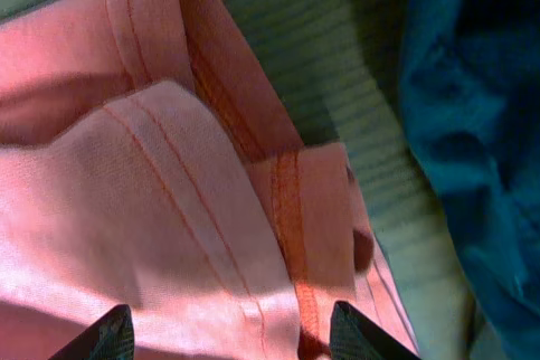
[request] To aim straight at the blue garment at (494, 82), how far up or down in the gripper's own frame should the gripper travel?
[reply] The blue garment is 6.1 cm up.
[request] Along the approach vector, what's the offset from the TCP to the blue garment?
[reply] Around 2.1 cm forward.
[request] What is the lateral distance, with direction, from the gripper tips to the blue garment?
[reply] For the blue garment: 6.5 cm right.
